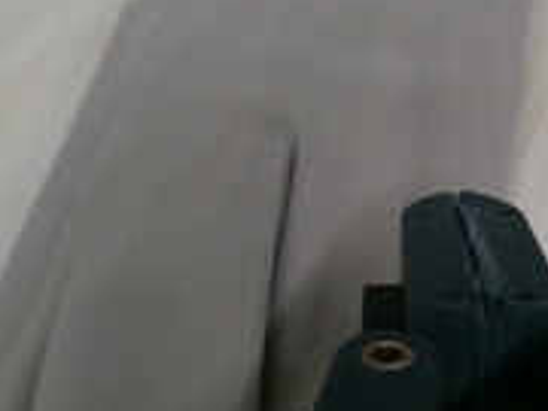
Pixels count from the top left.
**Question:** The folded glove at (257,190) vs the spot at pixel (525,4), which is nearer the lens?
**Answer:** The folded glove at (257,190) is nearer the lens.

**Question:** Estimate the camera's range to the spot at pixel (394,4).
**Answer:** The camera is 15.9 centimetres from the spot at pixel (394,4).

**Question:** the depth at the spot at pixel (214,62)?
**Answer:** The spot at pixel (214,62) sits about 15.3 centimetres away.

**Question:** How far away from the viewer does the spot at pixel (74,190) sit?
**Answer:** 13.9 centimetres or so.

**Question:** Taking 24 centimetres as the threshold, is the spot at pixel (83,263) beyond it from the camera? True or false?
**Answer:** false

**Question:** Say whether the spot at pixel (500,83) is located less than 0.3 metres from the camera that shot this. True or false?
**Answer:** true

